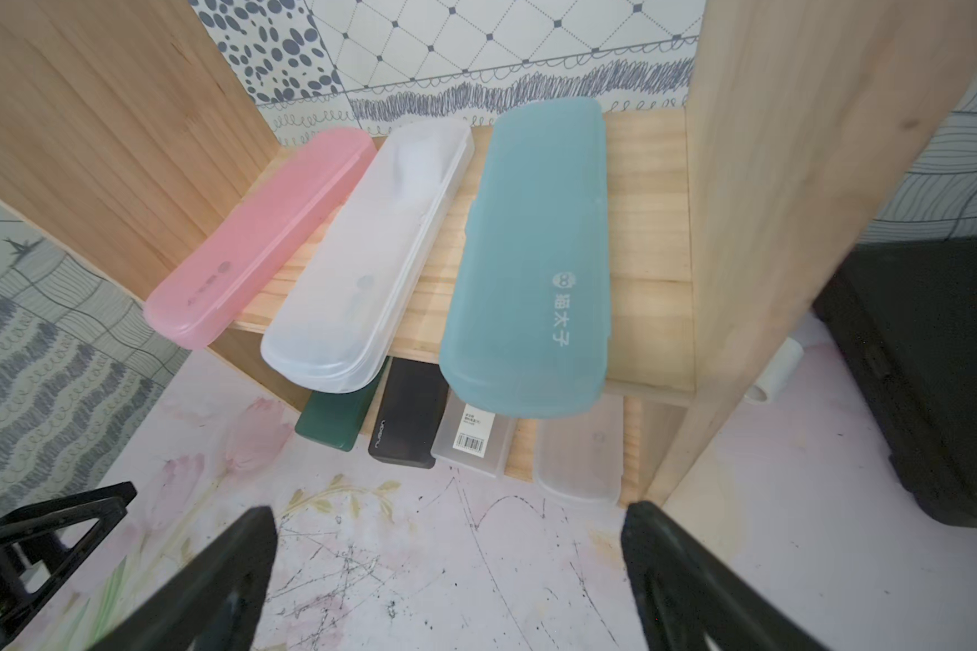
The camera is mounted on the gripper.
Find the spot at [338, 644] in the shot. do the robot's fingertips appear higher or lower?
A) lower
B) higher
B
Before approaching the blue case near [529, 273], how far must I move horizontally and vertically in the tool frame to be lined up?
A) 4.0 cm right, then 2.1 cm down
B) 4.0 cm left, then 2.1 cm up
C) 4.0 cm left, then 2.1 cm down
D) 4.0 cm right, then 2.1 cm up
D
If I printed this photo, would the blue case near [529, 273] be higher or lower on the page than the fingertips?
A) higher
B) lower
A
